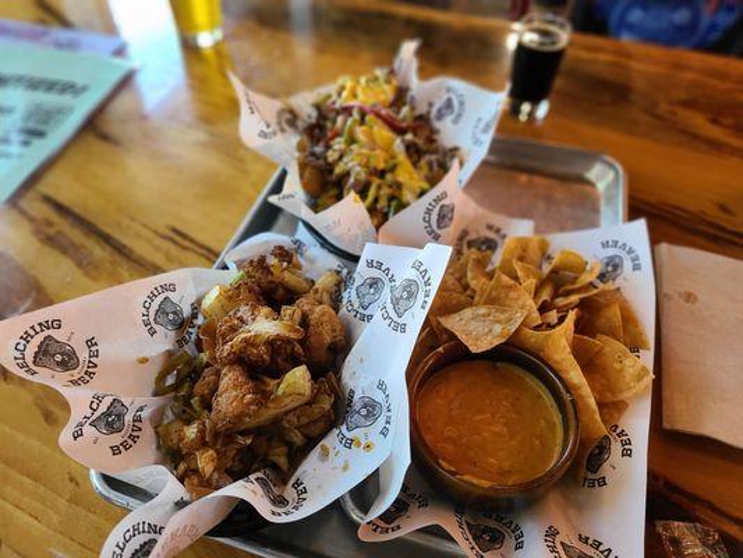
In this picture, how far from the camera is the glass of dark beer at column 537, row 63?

Approx. 0.790 metres

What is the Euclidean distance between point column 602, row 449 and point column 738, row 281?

Approx. 0.211 metres

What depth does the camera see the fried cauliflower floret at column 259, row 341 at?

Approx. 0.495 metres

